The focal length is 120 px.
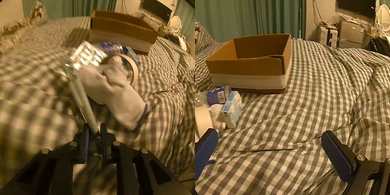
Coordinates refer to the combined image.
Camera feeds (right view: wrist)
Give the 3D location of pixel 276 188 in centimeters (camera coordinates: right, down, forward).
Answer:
(-1.7, 13.9, 15.1)

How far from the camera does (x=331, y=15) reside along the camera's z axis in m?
1.748

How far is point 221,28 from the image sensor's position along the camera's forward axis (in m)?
1.059

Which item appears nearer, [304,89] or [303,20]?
[304,89]

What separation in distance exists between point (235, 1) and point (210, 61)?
5.133ft

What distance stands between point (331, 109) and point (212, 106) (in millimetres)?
288

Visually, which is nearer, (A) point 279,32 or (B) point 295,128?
(B) point 295,128

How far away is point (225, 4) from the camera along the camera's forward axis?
99.2cm

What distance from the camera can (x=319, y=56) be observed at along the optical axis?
0.519 m

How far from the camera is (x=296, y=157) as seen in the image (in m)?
0.199

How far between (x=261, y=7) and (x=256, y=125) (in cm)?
233.6

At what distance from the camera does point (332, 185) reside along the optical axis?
0.151m

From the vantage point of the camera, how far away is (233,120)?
0.232 m

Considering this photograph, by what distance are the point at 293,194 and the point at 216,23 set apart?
1476mm

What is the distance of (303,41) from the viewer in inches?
25.10

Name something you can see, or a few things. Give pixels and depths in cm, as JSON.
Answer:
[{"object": "checked bed", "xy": [310, 120], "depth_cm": 27.0}]

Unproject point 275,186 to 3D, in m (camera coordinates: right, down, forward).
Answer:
(-0.019, 0.135, 0.152)

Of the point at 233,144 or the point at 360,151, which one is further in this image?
the point at 233,144
